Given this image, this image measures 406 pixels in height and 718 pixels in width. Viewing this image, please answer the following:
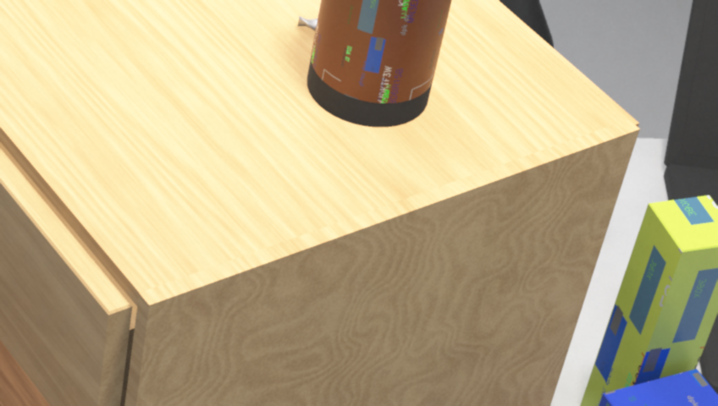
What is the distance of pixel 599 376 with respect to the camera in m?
1.275

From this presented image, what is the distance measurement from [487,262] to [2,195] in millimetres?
242

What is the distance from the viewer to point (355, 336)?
3.163ft

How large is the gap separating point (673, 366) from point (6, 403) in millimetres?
415

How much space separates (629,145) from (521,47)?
0.081m

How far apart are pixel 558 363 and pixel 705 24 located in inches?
18.44

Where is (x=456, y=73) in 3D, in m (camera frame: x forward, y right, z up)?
(1.016, 0.050, 0.066)

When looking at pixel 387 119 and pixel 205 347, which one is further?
pixel 387 119

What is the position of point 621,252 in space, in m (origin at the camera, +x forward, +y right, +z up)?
(1.445, 0.190, -0.036)

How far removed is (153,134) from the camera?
36.97 inches

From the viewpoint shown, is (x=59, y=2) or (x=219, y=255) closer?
(x=219, y=255)

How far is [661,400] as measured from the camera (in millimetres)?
1213

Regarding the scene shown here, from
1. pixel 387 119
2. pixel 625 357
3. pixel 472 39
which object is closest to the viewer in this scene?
pixel 387 119

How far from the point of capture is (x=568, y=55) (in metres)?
2.983

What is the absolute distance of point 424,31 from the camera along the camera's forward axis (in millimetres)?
941

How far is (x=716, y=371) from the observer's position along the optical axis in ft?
4.421

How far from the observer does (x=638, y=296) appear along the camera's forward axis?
1.217 m

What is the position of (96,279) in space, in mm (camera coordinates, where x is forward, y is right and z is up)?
(874, -115, -33)

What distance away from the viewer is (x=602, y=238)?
1.050m

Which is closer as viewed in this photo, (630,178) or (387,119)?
(387,119)

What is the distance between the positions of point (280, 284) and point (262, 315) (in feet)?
0.059

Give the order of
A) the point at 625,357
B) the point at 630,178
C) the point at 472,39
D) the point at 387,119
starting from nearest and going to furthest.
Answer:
the point at 387,119, the point at 472,39, the point at 625,357, the point at 630,178

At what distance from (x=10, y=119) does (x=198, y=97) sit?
0.303ft
